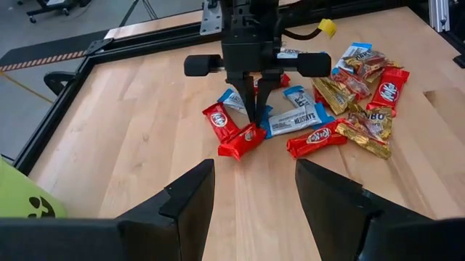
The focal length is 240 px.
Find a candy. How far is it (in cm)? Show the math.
Position in the image: (323, 137)
Opposite edges: (287, 149), (336, 133)
Size in pixels = √((336 − 287)² + (149 − 133)²) = 52 px
Real size ≈ 6.8 cm
Distance = focal length × real size / size in pixels = 240 × 6.8 / 52 = 31.4 cm
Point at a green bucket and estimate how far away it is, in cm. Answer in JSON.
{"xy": [26, 202], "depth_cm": 26.2}
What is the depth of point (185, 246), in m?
0.065
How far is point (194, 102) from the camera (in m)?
0.422
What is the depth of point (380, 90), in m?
0.343
